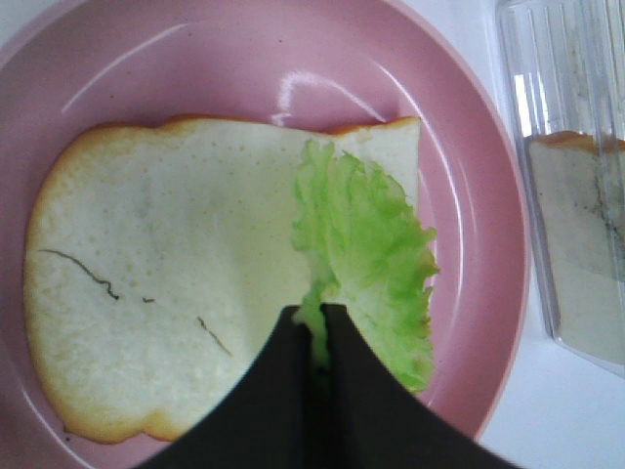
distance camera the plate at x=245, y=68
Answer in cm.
Its depth is about 17.0 cm.
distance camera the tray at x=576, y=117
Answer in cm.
Its depth is about 24.8 cm.
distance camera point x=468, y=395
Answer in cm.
Its depth is about 20.6 cm.
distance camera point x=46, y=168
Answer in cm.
Its depth is about 14.3 cm.
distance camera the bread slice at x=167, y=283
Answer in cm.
Its depth is about 14.8 cm.
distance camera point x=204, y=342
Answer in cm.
Its depth is about 15.3 cm.
